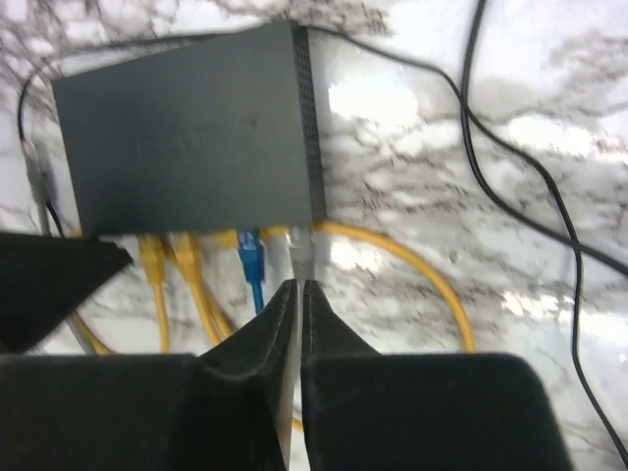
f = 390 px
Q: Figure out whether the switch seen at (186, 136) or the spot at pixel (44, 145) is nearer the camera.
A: switch seen at (186, 136)
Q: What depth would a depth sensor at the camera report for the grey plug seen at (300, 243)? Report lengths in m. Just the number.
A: 0.207
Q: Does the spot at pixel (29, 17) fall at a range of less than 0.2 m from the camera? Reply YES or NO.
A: NO.
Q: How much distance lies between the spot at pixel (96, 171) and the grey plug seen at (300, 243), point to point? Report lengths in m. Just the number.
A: 0.132
